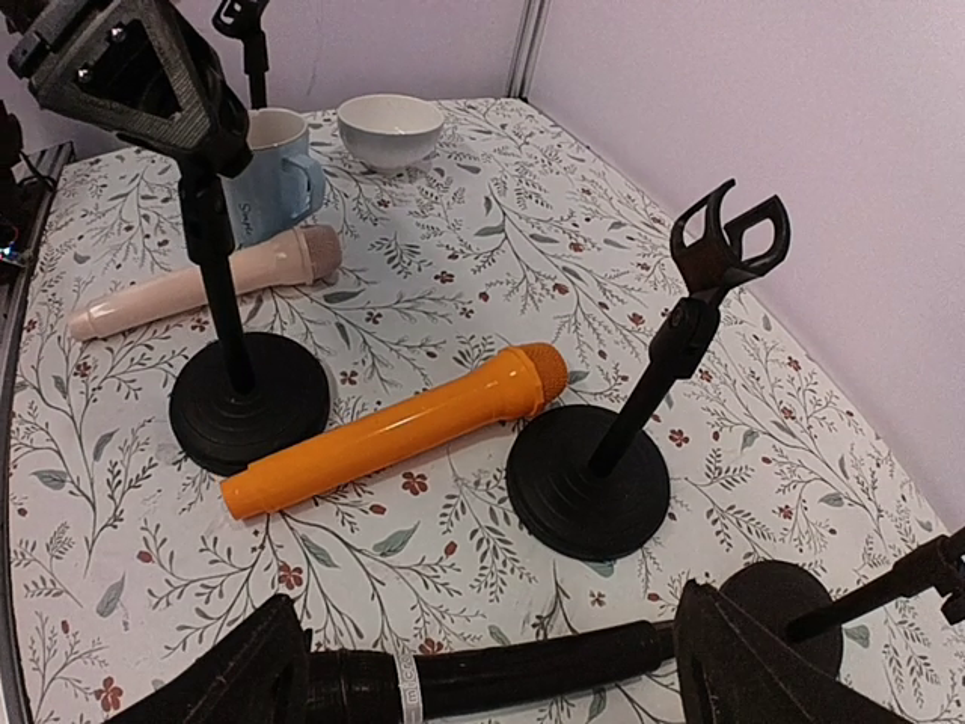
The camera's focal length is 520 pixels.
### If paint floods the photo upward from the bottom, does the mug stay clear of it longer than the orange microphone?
Yes

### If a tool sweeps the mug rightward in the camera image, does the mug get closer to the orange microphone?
Yes

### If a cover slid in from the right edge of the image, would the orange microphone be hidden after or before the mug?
Before

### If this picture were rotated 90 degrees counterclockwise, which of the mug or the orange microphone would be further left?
The mug

